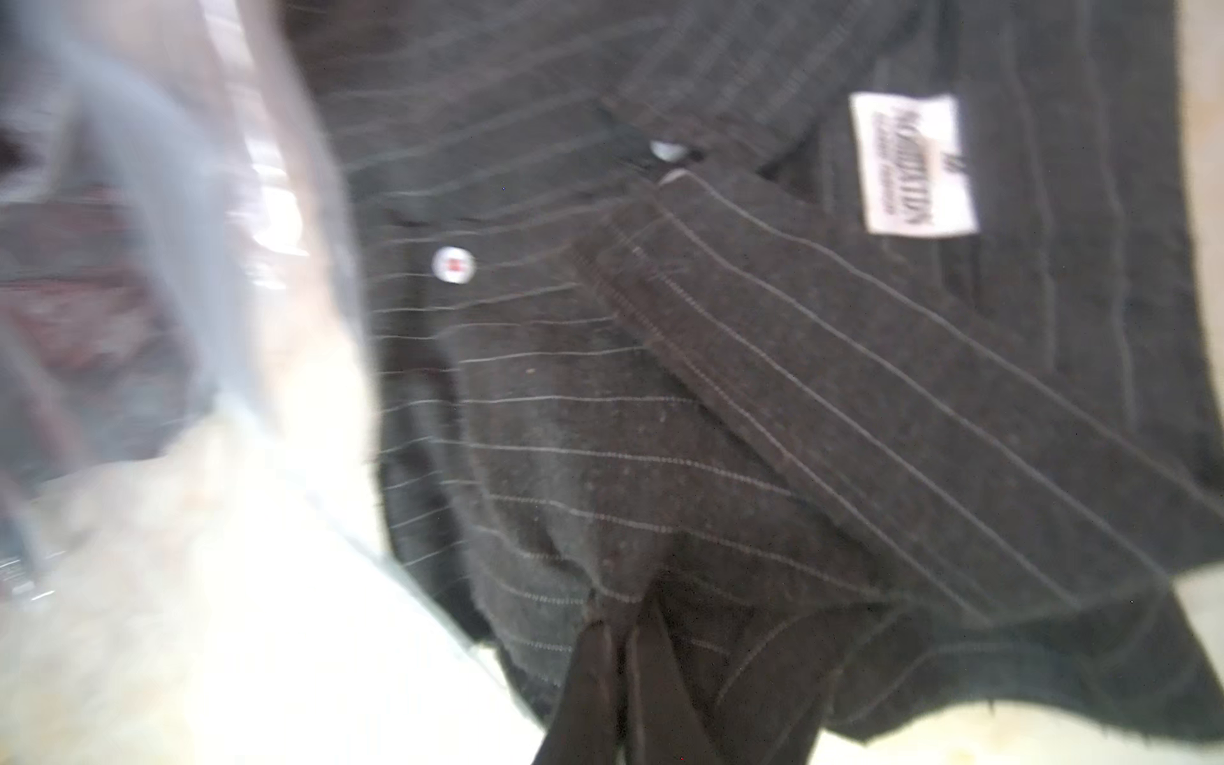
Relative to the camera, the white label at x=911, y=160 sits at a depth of 9.7 centimetres.
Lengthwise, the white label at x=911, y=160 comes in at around 3.0 centimetres.
